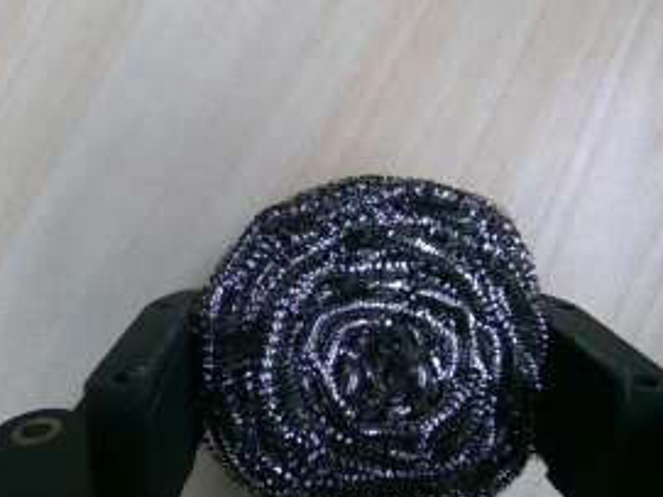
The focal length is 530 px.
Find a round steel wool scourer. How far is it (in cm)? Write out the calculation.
Location: (370, 324)
Endpoints: (201, 358), (541, 358)
Apparent size = 541 - 201 = 340 px
Physical size: about 5.4 cm
Depth = focal length * physical size / apparent size = 530 * 5.4 / 340 = 8.4 cm
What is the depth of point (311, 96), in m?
0.121
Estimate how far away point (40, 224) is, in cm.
11.7
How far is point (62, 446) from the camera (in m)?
0.063
